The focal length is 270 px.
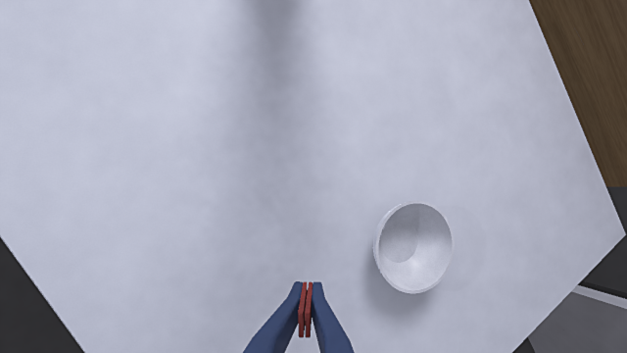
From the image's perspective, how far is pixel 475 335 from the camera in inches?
13.22

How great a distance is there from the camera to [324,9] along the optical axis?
0.958 feet

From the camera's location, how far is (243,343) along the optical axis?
0.848 feet

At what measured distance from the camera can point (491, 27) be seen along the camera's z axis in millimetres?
358

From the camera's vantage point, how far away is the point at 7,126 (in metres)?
0.21

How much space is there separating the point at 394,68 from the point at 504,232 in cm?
25.3

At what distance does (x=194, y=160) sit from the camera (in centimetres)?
25.1

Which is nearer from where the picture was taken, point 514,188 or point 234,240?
point 234,240

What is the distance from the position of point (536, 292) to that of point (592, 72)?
415mm

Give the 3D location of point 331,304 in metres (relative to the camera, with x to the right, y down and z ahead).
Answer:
(0.019, 0.133, 0.284)

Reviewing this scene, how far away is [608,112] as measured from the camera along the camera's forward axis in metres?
0.50

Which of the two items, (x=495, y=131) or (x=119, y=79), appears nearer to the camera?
(x=119, y=79)

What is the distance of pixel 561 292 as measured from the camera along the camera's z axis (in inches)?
14.96

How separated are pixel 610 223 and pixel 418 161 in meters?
0.35

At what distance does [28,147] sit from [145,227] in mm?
107

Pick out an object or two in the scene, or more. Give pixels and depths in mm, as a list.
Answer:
- bowl [413,246]: 310 mm

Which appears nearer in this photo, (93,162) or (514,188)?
(93,162)

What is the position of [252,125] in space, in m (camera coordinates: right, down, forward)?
(-0.060, -0.050, 0.267)
